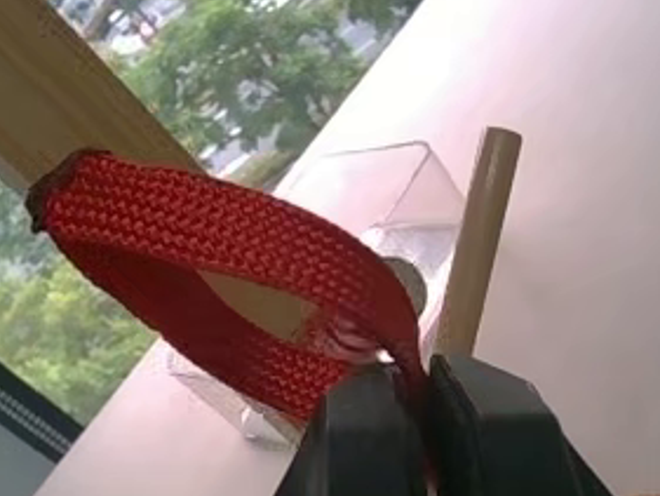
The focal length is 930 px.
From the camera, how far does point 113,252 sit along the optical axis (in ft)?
0.315

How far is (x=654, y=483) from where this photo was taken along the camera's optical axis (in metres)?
0.304

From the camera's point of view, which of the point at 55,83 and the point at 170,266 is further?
the point at 55,83

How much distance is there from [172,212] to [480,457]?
3.7 centimetres

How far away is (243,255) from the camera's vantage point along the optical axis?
0.290ft

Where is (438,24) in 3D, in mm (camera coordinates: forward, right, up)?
(794, 90, 185)

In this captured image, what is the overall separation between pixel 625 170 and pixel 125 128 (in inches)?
14.11

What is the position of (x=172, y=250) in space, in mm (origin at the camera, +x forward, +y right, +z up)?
(90, -15, 0)

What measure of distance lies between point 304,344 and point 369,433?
4.6 centimetres

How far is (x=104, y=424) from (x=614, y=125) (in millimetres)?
427

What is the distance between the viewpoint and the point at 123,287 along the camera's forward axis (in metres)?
0.099

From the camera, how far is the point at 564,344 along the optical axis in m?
0.382

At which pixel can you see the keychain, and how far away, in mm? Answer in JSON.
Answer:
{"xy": [203, 255], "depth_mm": 88}

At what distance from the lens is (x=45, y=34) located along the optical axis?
134 millimetres

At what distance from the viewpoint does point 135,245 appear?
0.092 metres

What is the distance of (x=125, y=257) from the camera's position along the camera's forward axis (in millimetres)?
97
